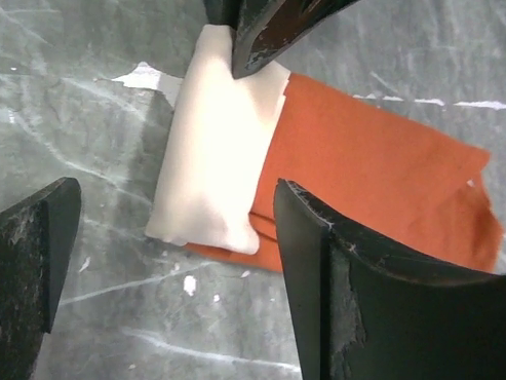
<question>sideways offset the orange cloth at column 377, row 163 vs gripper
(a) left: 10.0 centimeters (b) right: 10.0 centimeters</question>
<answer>b</answer>
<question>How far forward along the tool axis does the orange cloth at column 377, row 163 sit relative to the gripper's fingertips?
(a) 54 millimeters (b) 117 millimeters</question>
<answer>a</answer>
